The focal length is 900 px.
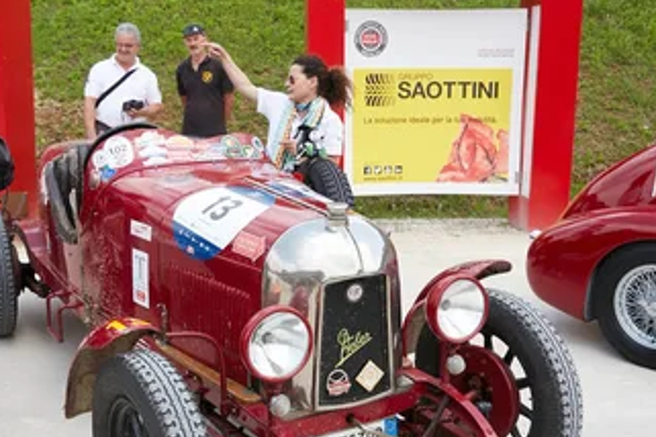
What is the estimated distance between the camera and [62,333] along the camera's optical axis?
518 cm

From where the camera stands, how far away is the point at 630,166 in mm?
5370

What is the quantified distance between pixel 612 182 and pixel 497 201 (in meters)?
4.43

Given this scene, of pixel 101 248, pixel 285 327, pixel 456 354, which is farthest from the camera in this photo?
pixel 101 248

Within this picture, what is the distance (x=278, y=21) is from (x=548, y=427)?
1075cm

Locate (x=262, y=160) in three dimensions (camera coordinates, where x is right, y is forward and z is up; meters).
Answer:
(-0.33, 4.51, 0.29)

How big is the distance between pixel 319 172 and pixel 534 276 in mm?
1540

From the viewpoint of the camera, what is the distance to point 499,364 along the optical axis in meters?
3.49

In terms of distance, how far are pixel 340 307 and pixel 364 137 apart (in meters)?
5.10

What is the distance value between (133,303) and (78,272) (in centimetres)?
88

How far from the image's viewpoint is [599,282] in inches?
206

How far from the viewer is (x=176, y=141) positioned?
4551 mm

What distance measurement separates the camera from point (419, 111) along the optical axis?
8223 mm

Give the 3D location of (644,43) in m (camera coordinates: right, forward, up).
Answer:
(4.47, 13.11, 2.47)

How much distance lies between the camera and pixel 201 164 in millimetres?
4396

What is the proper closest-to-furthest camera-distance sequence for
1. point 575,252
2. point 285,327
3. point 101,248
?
point 285,327, point 101,248, point 575,252

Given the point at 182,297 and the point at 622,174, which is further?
the point at 622,174

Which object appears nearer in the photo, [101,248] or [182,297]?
[182,297]

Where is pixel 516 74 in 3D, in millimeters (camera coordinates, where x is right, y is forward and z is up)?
(1675, 8207, 1287)

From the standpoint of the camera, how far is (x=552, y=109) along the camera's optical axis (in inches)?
313

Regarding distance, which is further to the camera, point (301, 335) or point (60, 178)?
point (60, 178)

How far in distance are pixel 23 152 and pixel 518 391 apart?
18.6ft

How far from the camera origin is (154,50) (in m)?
12.6
